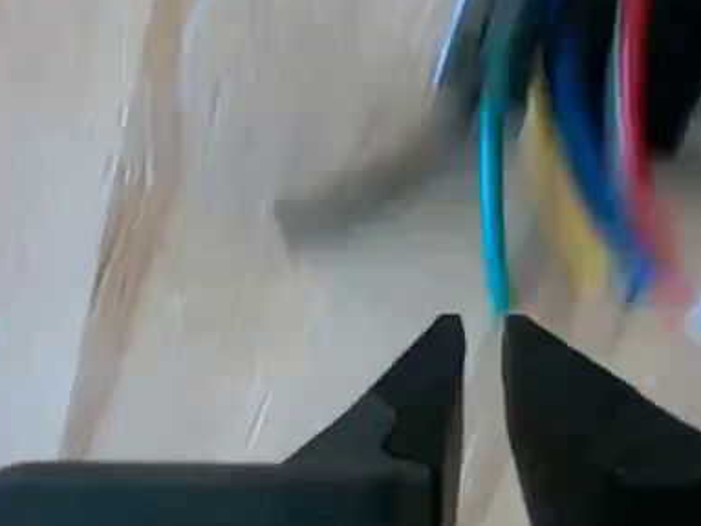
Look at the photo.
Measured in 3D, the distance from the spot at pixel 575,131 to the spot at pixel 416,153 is 3 cm.
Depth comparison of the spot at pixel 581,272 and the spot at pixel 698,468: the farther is the spot at pixel 581,272.
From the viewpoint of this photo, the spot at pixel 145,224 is 13 cm away.
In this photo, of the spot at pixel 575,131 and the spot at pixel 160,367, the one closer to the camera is the spot at pixel 575,131.
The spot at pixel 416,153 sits 13 cm from the camera.
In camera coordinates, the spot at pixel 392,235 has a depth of 13 cm.
